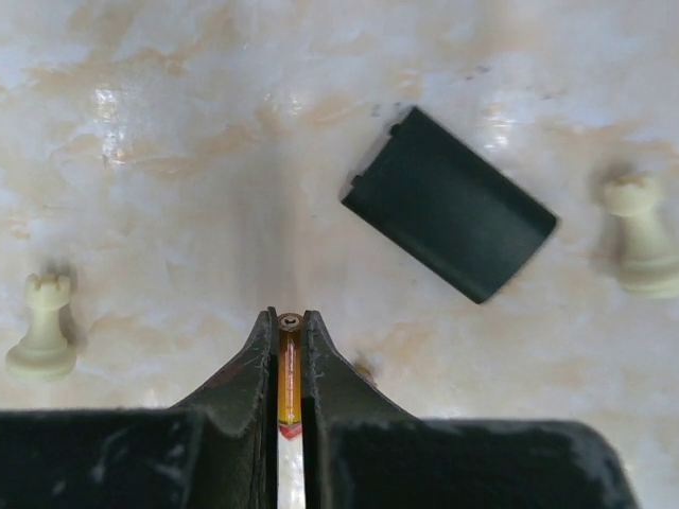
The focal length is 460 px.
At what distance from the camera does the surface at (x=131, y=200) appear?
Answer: 15.9 cm or so.
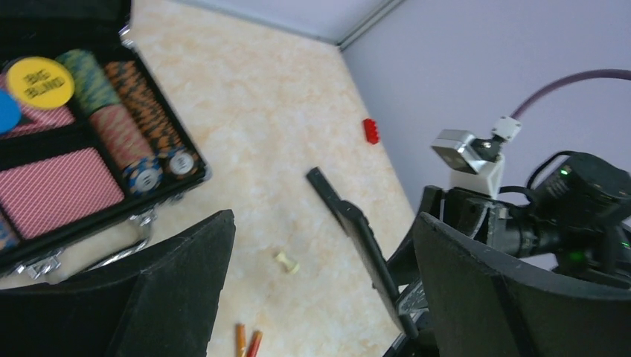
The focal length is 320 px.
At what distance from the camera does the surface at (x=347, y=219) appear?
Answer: 25.5 cm or so.
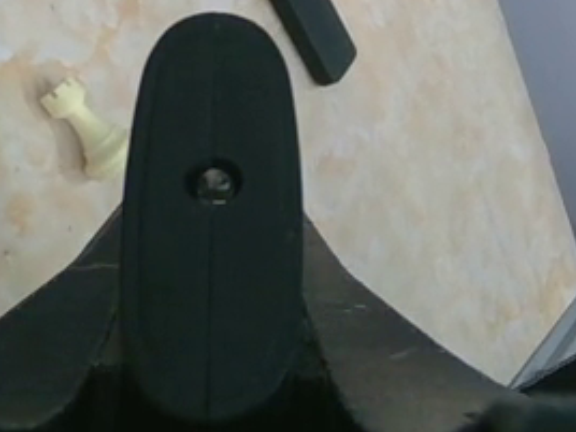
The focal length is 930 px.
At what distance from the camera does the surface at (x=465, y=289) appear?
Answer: 58.6 cm or so.
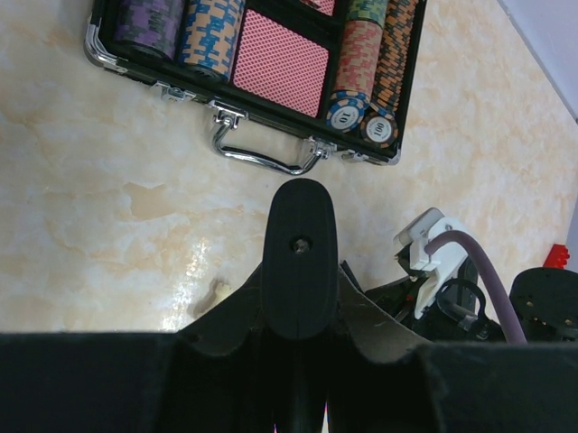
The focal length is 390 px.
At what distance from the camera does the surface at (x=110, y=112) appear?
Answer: 28.6 cm or so.
